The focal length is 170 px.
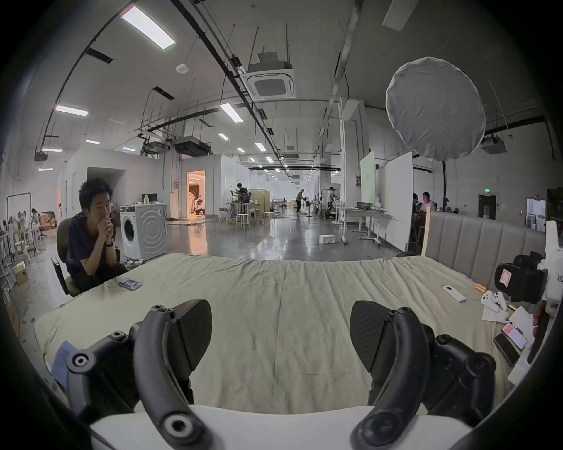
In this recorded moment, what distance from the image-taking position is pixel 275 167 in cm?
741.4

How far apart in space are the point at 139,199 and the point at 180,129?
3.590m

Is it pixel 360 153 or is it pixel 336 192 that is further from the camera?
pixel 336 192

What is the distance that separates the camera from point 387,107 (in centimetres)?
89.8

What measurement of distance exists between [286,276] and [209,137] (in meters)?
8.020

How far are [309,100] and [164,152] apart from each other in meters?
6.732

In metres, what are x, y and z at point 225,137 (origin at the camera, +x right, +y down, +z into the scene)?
(-2.746, -4.287, 7.127)

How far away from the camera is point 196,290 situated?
24.89 inches

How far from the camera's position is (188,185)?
6889mm

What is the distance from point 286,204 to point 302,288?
685.6 centimetres

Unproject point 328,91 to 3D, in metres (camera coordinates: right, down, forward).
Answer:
(1.677, -4.798, 4.535)

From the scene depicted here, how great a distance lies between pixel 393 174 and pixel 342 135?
146.94 inches

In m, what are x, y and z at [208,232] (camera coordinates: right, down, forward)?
(-2.101, 0.194, 4.491)

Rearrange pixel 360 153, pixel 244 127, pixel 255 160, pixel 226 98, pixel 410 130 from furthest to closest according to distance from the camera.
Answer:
1. pixel 255 160
2. pixel 244 127
3. pixel 360 153
4. pixel 226 98
5. pixel 410 130

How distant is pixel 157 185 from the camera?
20.181 feet

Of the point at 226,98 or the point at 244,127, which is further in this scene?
the point at 244,127

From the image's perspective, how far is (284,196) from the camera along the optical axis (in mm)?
7551

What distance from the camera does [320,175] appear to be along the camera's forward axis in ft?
23.930

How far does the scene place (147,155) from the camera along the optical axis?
5629mm

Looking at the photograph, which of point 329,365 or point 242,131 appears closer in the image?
point 329,365

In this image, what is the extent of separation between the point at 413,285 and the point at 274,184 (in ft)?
24.089

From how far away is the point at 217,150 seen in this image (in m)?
7.160

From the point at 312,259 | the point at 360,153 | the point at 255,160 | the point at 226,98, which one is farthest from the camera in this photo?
the point at 255,160
